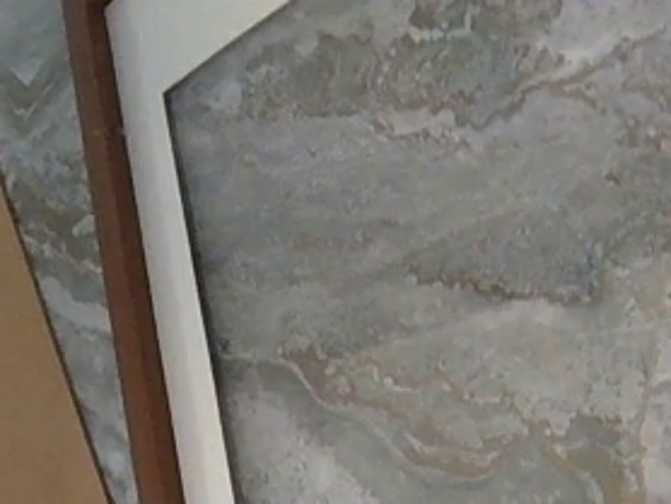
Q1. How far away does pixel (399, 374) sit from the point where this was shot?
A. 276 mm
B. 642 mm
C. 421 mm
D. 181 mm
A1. A

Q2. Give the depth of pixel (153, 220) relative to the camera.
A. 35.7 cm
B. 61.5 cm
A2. A

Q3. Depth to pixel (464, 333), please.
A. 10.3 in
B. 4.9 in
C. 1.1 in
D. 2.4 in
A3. A

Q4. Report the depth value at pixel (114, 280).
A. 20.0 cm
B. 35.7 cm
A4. B

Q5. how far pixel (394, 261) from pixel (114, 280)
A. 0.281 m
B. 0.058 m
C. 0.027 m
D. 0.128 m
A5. D

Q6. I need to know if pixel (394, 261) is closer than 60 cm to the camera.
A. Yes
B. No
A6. A

